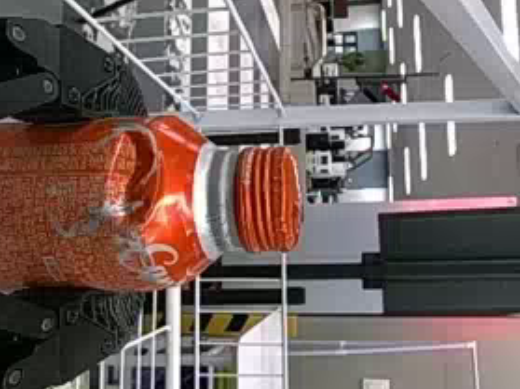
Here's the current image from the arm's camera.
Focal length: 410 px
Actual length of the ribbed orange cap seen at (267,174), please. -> 3.4 cm
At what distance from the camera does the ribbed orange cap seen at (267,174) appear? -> 13.1 cm
